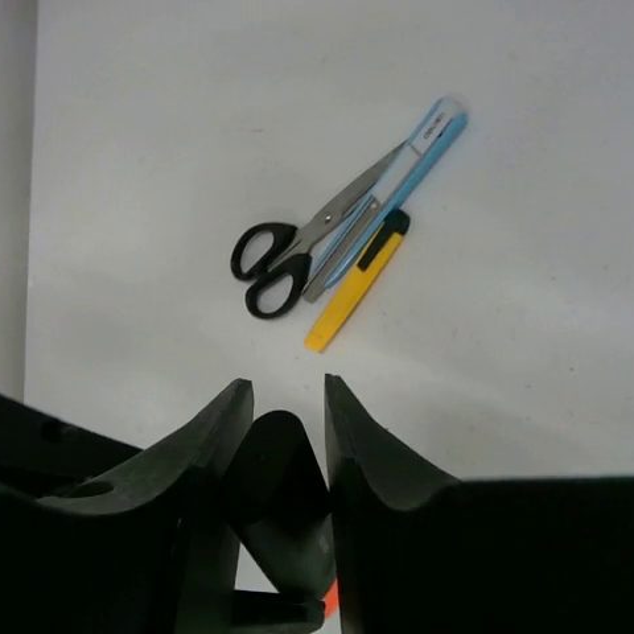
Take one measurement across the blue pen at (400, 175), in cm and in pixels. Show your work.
Actual span ≈ 14.2 cm
Opposite edges: (303, 295), (460, 103)
Span in the image = √((460 − 303)² + (295 − 103)²) = 248 px
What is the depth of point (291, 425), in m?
0.116
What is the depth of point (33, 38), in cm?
60.0
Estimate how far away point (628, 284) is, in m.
0.214
